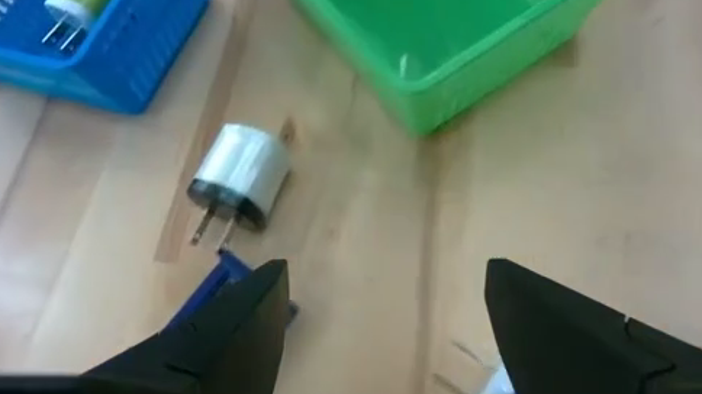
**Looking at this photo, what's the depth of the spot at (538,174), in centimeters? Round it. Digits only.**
19

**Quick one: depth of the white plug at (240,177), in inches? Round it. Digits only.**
7

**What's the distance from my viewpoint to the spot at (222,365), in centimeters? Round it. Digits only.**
6

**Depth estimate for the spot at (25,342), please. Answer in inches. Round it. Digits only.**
8

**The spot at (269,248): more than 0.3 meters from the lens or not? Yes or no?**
No

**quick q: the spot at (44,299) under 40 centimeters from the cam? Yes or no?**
Yes

